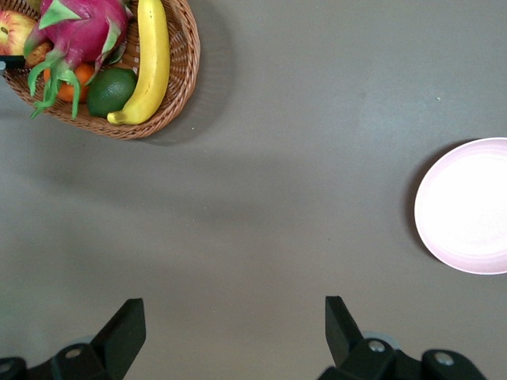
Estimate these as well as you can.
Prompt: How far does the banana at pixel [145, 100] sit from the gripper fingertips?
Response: Distance is 0.372 m.

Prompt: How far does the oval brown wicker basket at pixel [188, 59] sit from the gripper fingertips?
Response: Distance is 0.360 m.

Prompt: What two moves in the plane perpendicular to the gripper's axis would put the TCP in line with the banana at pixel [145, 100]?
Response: It's 0.147 m left and 0.158 m up.

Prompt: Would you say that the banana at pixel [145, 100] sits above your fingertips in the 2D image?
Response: Yes.

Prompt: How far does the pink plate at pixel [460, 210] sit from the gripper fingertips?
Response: Distance is 0.420 m.

